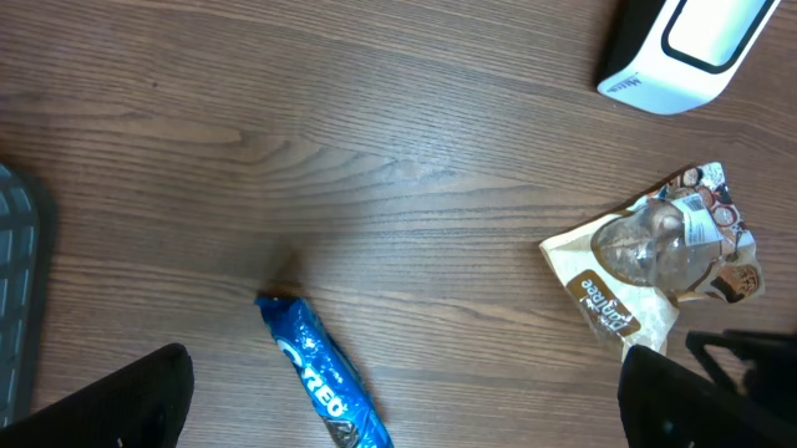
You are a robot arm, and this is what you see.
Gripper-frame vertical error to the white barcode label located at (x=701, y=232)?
4.6 inches down
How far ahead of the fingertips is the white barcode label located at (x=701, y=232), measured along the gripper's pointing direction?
11.9 inches
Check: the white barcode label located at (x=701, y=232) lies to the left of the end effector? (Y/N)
N
